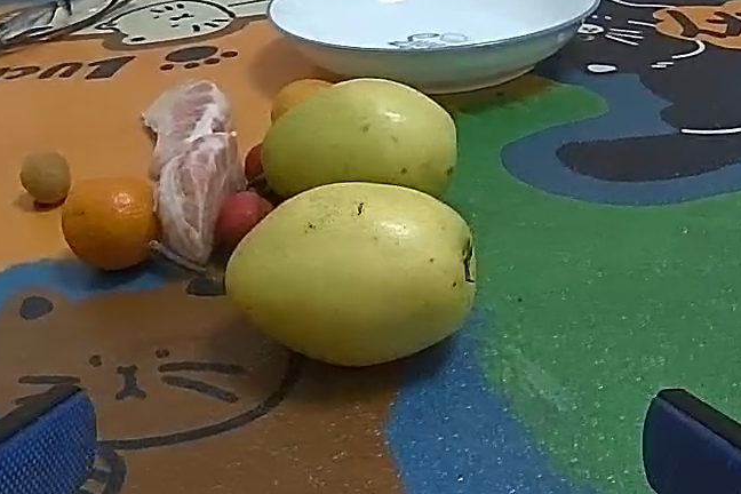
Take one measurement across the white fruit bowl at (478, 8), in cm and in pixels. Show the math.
True span ~ 18.3 cm
Edge pixels: (273, 23), (582, 23)
Apparent span = 582 - 273 = 309 px
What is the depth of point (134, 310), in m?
0.320
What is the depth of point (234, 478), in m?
0.241
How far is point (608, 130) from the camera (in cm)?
42.1
